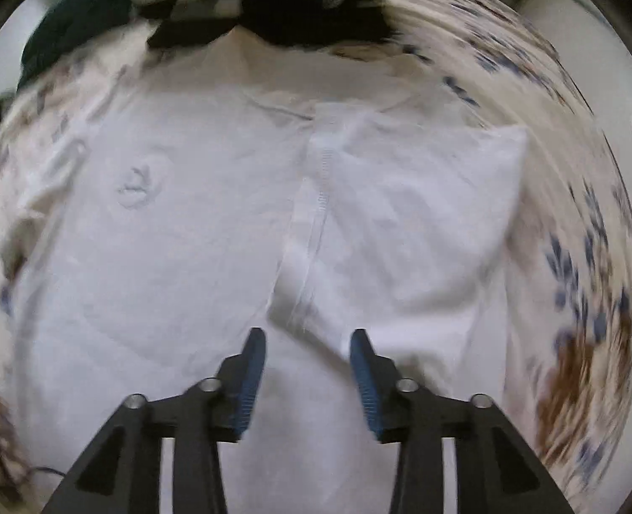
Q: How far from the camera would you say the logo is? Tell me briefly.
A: 12.8 centimetres or so.
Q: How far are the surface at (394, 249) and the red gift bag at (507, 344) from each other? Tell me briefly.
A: I can't see the red gift bag here.
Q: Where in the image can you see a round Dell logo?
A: No round Dell logo in view, so I can't say.
